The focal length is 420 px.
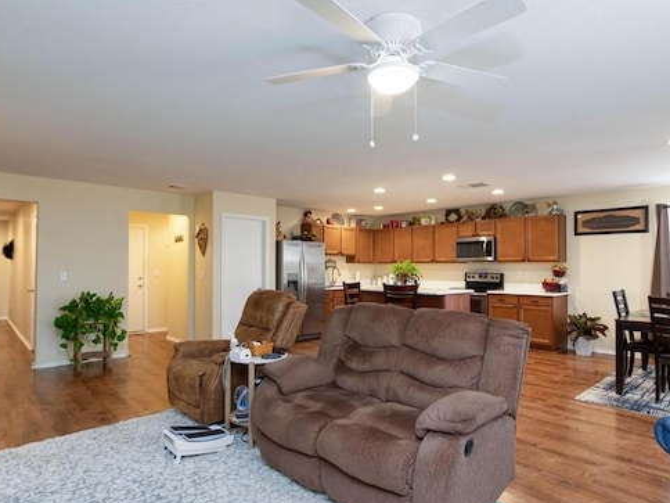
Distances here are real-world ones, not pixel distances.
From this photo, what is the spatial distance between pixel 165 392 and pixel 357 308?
248 cm

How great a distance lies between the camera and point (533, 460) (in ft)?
8.88

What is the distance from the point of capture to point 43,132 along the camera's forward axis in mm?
3659

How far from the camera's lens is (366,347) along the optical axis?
2.91 metres

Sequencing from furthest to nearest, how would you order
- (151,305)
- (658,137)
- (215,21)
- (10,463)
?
1. (151,305)
2. (658,137)
3. (10,463)
4. (215,21)

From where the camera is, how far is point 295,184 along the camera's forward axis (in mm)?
5812

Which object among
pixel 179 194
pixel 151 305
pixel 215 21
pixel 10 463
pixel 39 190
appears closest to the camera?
pixel 215 21

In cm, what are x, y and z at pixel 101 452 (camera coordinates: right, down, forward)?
(-158, 137, 297)

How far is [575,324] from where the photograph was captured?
5907 mm

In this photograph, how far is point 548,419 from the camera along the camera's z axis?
342 cm

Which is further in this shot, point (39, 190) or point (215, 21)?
point (39, 190)

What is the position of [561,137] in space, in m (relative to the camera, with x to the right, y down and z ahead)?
(1.95, -0.97, 3.55)

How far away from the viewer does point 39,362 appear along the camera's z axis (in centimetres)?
553

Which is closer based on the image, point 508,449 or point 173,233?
point 508,449

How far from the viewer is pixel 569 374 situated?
4783 mm

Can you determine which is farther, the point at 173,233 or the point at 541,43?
the point at 173,233

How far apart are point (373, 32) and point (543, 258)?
18.7 feet

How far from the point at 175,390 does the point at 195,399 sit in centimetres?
37

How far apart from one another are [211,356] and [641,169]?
503 centimetres

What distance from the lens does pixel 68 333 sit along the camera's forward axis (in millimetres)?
5346

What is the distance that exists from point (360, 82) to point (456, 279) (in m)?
5.93

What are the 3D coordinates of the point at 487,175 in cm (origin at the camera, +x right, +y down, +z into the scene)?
(186, -92, 505)

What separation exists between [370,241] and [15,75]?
272 inches
